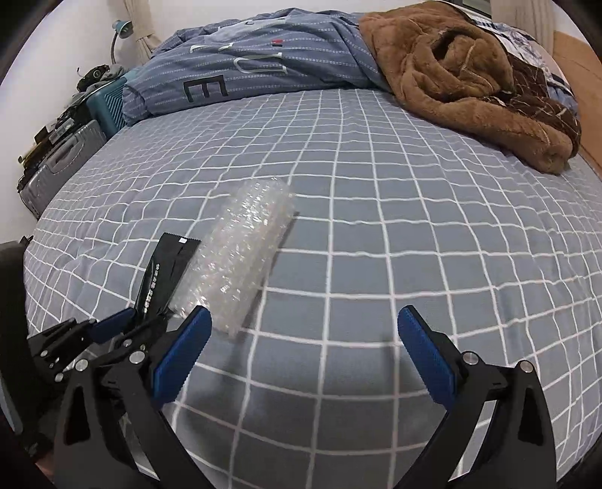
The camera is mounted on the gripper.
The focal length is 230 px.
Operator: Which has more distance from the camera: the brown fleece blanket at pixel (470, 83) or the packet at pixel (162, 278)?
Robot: The brown fleece blanket.
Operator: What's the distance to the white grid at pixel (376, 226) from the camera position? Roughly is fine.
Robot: Approximately 21 cm.
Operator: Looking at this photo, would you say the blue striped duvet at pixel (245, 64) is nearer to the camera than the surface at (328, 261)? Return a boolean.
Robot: False
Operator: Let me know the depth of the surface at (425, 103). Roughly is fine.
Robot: Approximately 39 cm.
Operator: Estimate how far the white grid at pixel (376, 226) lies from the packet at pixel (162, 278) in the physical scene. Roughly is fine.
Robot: Approximately 20 cm.
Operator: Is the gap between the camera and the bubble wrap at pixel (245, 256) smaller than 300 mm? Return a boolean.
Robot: True
